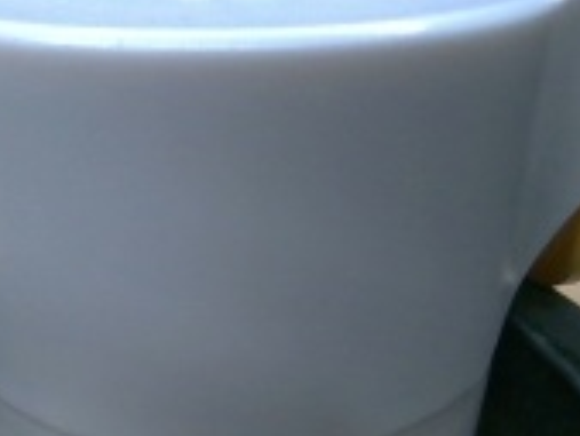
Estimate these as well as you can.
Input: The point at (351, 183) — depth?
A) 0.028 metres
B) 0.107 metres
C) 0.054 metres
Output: C)
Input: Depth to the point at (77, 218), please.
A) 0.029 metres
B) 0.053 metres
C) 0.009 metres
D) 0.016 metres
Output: B)
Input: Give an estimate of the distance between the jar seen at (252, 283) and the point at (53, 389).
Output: 0.021 metres
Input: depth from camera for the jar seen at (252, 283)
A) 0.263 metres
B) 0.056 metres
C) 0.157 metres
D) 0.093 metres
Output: B)
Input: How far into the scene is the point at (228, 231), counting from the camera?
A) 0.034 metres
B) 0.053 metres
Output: B)
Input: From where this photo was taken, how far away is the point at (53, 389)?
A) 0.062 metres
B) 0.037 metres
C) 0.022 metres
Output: A)
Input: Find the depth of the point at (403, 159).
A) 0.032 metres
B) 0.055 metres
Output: B)
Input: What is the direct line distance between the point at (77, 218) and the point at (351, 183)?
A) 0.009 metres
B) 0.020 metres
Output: B)
